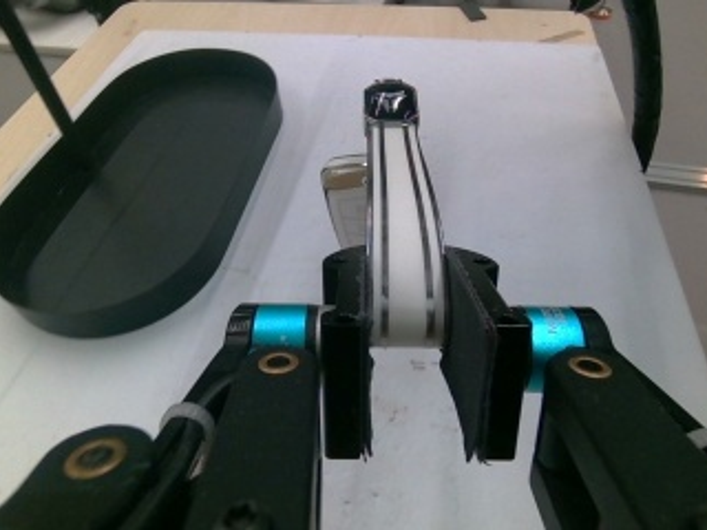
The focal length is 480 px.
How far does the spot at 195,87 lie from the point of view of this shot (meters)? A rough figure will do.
The camera's distance to the spot at 195,87 comes out to 0.46 meters.
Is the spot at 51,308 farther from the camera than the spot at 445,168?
No.
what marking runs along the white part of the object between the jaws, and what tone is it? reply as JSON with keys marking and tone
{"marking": "lengthwise stripes", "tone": "dark grey"}
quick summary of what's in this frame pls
A black two-jaw gripper with blue collars is holding a white and silver object above a white work surface, with a dark tray off to the left.
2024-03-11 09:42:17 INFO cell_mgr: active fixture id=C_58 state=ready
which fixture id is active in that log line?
Fixture C_58
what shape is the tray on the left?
It's an elongated oval with rounded ends and a raised rim.
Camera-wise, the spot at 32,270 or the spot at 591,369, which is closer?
Between the spot at 32,270 and the spot at 591,369, the one that comes first in depth is the spot at 591,369.
